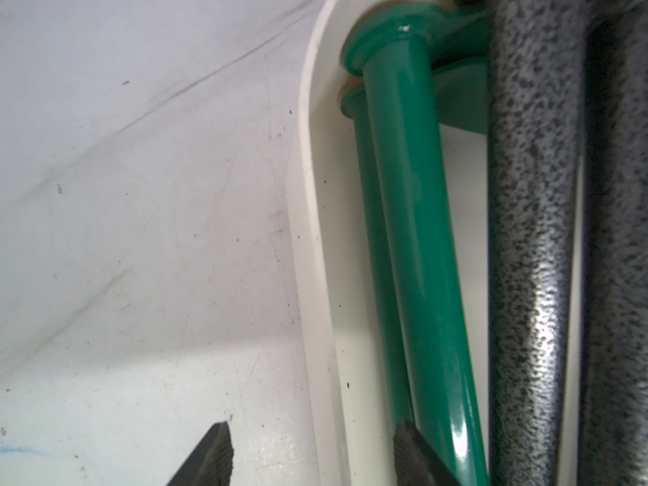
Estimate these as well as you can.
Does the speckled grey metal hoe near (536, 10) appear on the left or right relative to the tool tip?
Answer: right
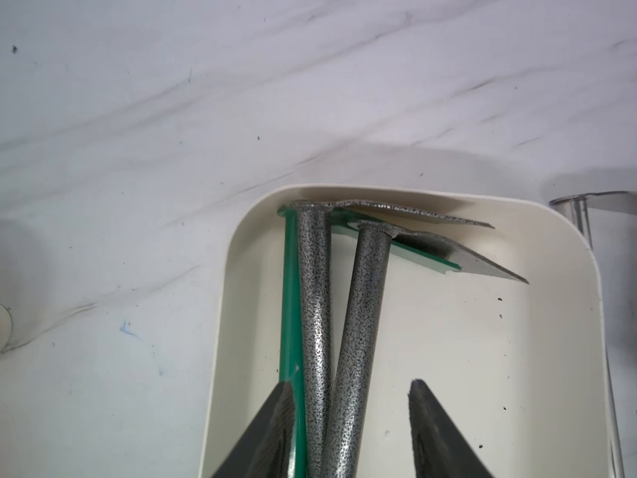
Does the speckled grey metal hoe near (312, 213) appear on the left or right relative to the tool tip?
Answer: left
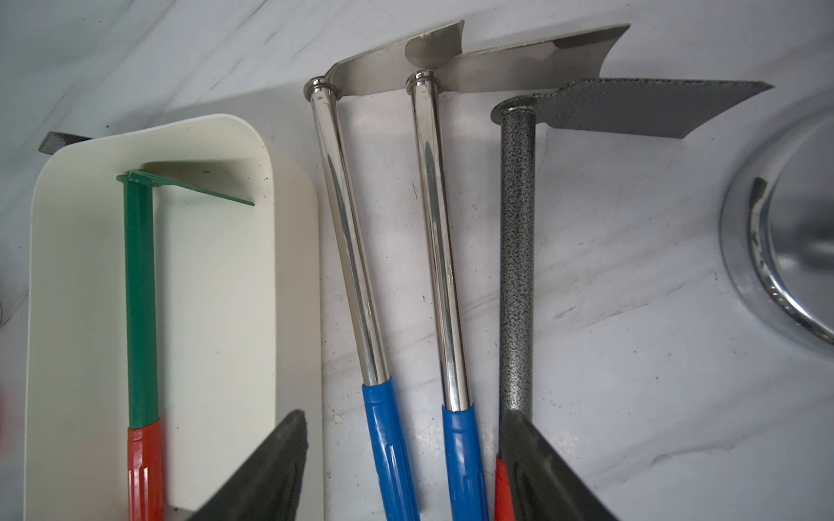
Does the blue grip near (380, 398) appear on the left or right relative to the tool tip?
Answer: left
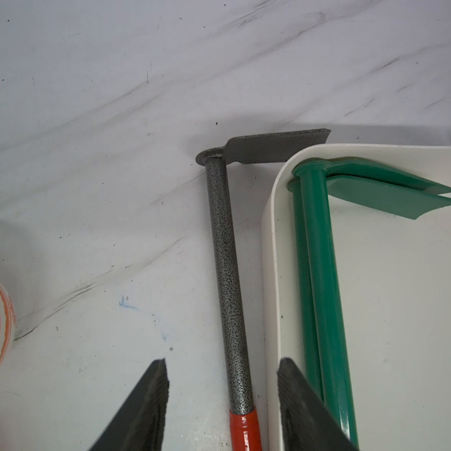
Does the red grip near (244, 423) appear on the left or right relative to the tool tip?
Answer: right
